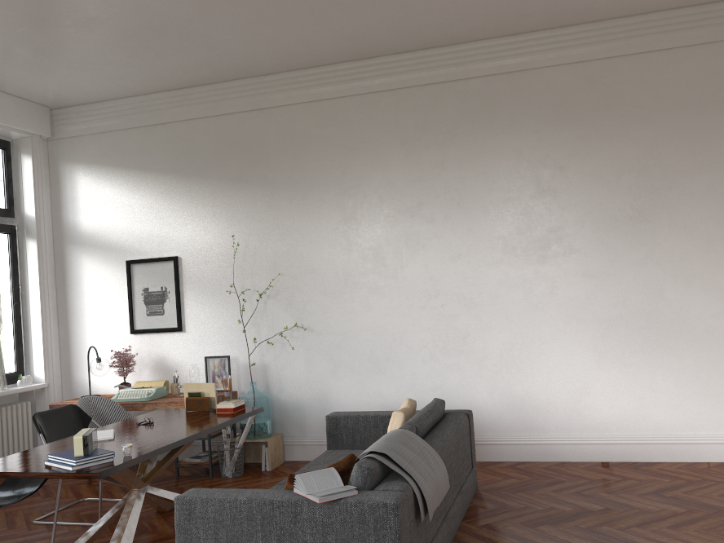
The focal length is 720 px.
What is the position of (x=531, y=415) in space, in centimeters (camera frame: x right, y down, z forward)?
(158, 135, 674)

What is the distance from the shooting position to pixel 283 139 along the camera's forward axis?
7486 millimetres

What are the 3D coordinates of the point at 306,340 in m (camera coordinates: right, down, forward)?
(-0.56, 0.71, 7.39)

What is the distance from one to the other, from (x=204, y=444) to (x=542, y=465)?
3417 millimetres

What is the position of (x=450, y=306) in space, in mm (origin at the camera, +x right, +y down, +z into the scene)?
(854, 335, 6971)

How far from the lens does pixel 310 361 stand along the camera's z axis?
737 centimetres

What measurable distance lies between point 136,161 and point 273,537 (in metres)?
5.42

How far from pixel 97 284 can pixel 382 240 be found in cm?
334

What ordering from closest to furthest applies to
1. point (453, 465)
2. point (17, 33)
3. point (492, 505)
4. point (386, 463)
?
point (386, 463)
point (453, 465)
point (492, 505)
point (17, 33)

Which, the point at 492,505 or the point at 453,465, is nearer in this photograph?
the point at 453,465

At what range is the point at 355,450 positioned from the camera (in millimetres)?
5887

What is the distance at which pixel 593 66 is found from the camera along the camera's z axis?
6.63 meters

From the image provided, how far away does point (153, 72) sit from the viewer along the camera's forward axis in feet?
23.8

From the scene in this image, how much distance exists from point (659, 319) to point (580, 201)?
1.27 m

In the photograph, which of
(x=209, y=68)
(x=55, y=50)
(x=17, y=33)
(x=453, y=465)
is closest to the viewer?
(x=453, y=465)

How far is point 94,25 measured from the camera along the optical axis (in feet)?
19.5

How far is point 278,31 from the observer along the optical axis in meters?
6.35

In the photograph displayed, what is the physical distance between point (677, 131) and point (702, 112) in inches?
9.8

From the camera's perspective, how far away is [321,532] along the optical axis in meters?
3.58

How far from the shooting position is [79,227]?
26.8 ft

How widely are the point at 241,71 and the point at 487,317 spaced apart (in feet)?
11.4

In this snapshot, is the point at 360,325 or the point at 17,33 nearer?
the point at 17,33

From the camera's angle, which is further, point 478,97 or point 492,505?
point 478,97
